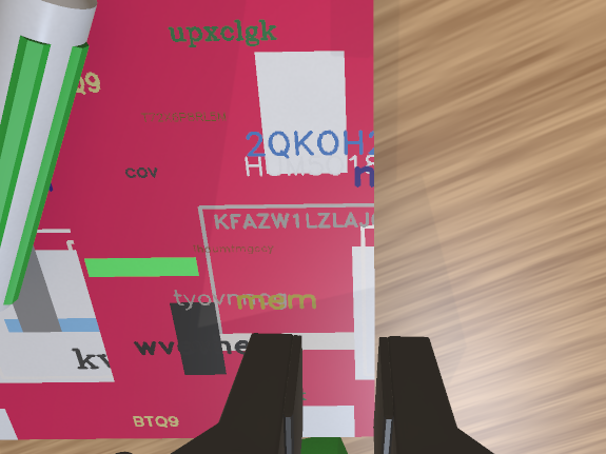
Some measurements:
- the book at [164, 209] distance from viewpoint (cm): 14.1
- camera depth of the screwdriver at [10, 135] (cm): 11.5
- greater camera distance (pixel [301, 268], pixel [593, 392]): pixel [593, 392]
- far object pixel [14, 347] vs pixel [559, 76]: pixel [14, 347]
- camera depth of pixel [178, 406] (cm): 17.3
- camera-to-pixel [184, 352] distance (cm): 16.2
